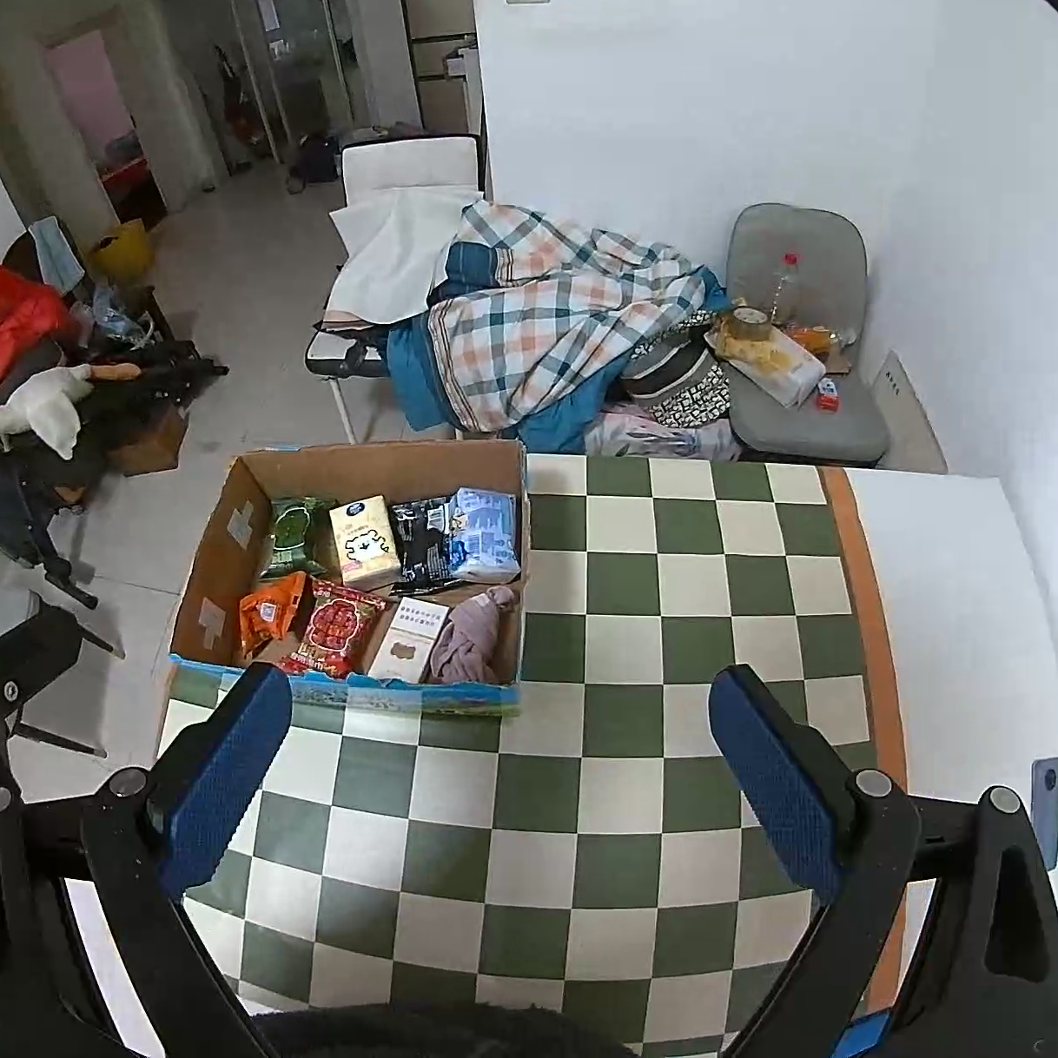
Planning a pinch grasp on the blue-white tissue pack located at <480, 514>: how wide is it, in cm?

about 6.9 cm

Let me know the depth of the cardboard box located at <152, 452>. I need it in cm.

about 165.6 cm

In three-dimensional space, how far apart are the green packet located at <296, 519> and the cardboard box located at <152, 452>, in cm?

about 151.0 cm

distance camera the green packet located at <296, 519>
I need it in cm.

about 57.8 cm

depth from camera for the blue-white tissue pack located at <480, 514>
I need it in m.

about 0.557 m

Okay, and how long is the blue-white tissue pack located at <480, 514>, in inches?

about 3.9 in

